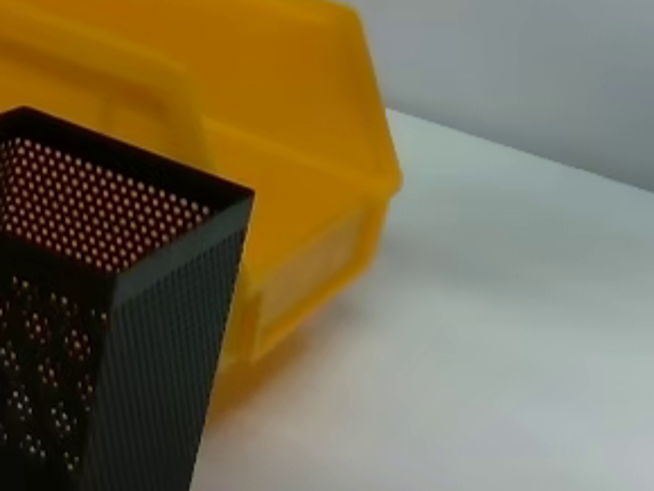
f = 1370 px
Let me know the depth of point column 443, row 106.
About 0.840 meters from the camera.
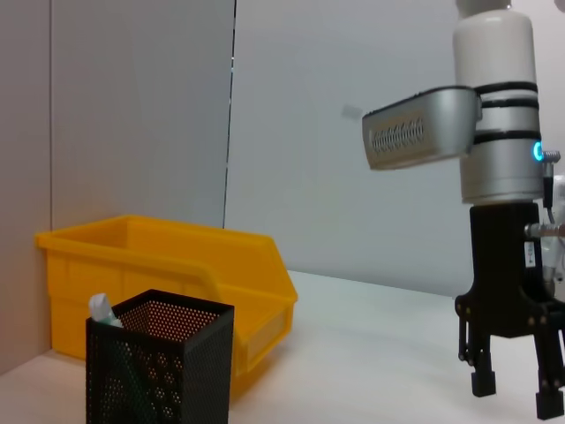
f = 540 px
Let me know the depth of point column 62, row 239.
About 0.497 meters from the camera.
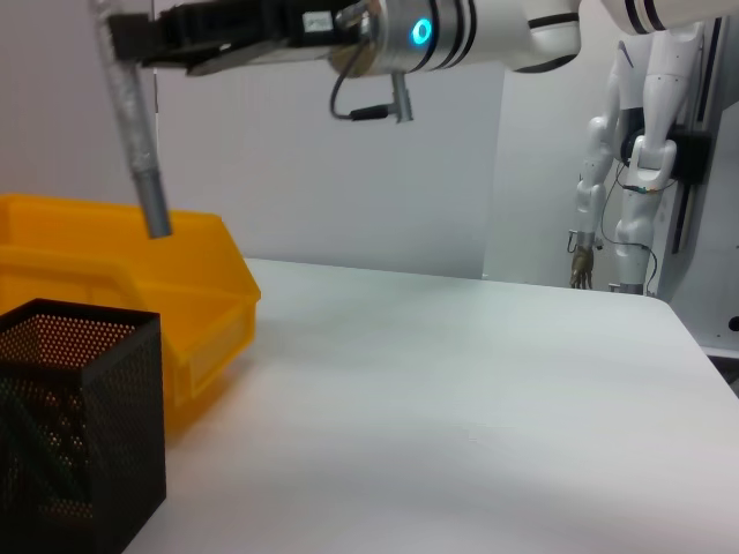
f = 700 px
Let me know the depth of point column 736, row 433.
About 0.501 meters from the camera.
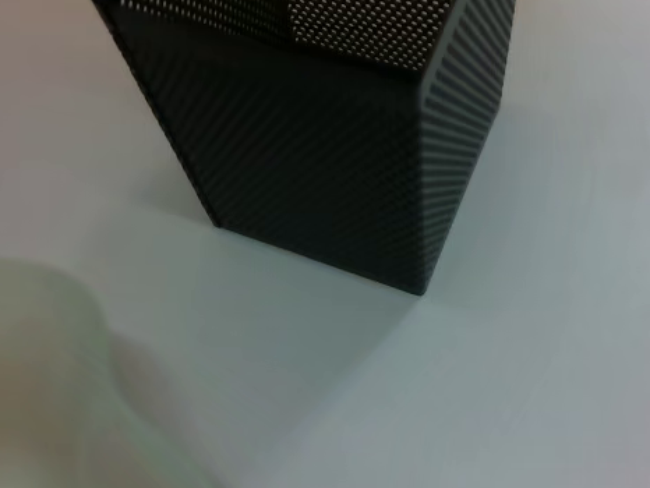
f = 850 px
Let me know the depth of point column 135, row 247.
About 0.271 meters from the camera.
